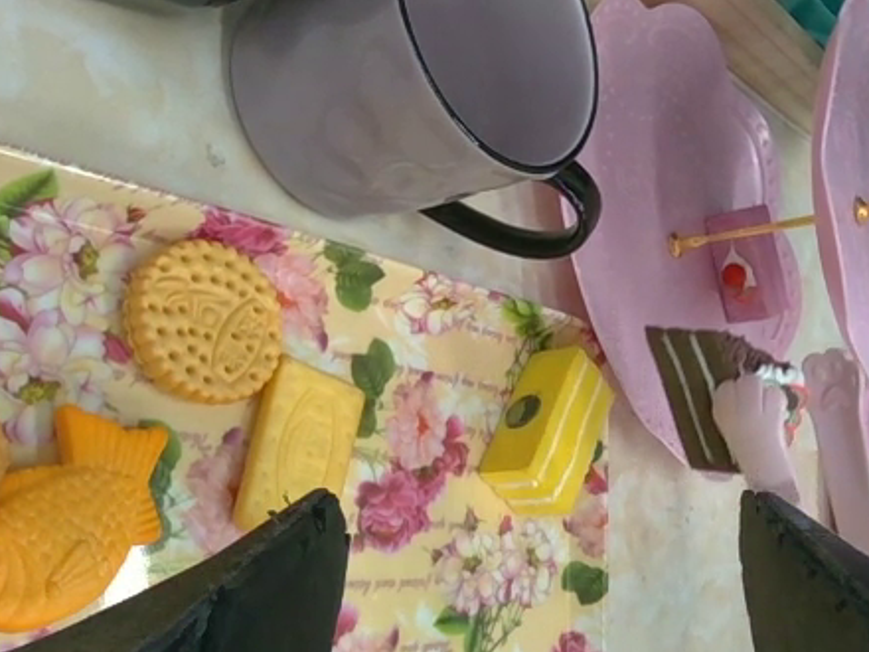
Reading the objects left to right like words in a sentence, does the round biscuit come before or after the yellow cake?
a: before
b: after
a
Reading across the image the way English is read, which one comes earlier, the round biscuit or the yellow cake?
a: the round biscuit
b: the yellow cake
a
